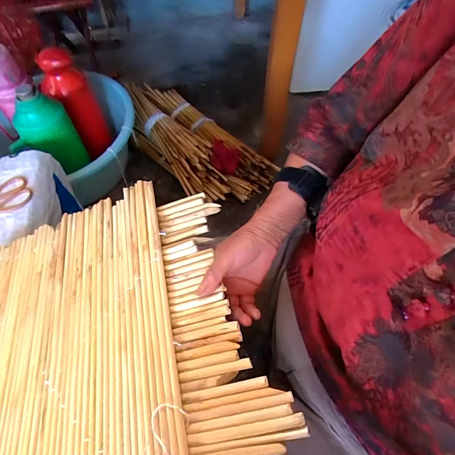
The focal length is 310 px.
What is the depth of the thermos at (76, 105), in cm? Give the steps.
Edge pixels: (40, 50), (109, 146)
Physical span parallel to the image plane ~ 35.1 cm
Span in pixels = sqrt((109 - 40)**2 + (146 - 50)**2) = 118 px
Depth = focal length * physical span / span in pixels = 310 * 35.1 / 118 = 92.2 cm
